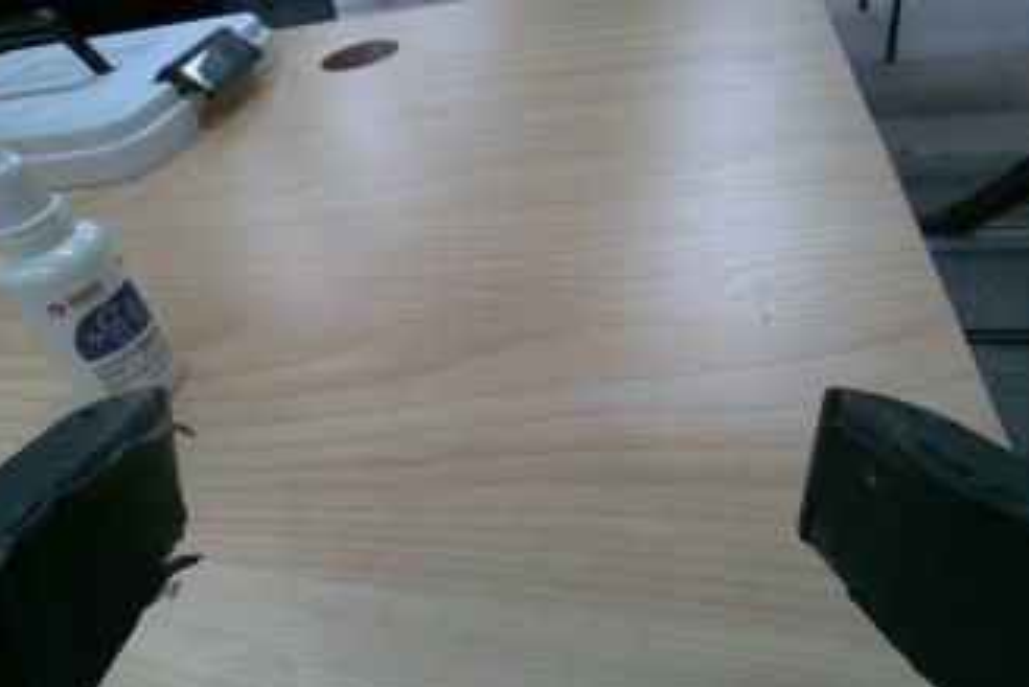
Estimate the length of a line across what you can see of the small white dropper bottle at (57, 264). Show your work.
Real size ~ 2.9 cm
Edge pixels: (11, 300), (103, 229)
Size in the image = sqrt((103 - 11)**2 + (300 - 229)**2) = 116 px
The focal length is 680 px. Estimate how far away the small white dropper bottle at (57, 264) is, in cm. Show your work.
Depth = focal length * real size / size in the image = 680 * 2.9 / 116 = 17.0 cm
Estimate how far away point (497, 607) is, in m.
0.132
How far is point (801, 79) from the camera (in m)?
0.270
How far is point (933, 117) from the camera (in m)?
1.219
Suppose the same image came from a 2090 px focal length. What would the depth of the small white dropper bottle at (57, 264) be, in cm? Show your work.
Depth = focal length * real size / size in the image = 2090 * 2.9 / 116 = 52.2 cm
